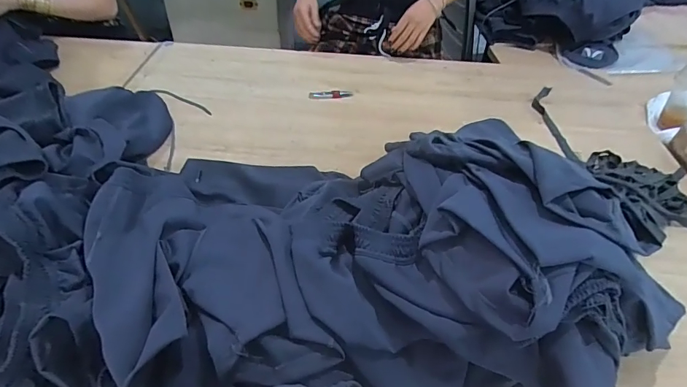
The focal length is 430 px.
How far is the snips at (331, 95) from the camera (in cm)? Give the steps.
Opposite edges: (308, 96), (353, 94)
Physical span ≈ 10.6 cm
Span in the image = sqrt((353 - 308)^2 + (96 - 94)^2) = 45 px
Distance from the camera = focal length * physical span / span in the image = 430 * 10.6 / 45 = 101.3 cm
